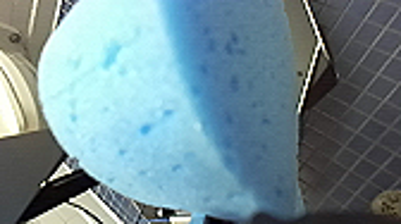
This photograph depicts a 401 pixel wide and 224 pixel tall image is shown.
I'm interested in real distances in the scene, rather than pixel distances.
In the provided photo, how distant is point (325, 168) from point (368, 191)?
0.426ft

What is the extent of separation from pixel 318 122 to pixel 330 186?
8.41 inches

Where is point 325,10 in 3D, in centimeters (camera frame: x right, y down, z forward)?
(37.7, -29.7, 59.5)

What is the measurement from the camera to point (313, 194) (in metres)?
0.69

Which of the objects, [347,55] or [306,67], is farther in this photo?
[347,55]

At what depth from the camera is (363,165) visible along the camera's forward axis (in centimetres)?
61.9

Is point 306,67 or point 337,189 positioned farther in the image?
point 337,189

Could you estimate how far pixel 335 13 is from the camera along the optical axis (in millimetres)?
587

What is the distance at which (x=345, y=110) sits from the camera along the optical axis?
2.022 feet

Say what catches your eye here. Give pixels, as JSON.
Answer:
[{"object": "bright blue sponge", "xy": [168, 108]}]

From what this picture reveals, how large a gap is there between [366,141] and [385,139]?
0.04 meters

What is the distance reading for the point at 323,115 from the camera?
0.64m

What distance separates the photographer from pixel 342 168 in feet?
2.11

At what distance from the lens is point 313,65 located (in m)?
0.35

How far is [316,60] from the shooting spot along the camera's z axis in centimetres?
34.9

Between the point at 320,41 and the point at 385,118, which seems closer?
the point at 320,41

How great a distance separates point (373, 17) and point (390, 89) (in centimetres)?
19.9

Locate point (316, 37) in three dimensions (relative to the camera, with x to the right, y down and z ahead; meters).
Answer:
(0.200, -0.127, 0.341)
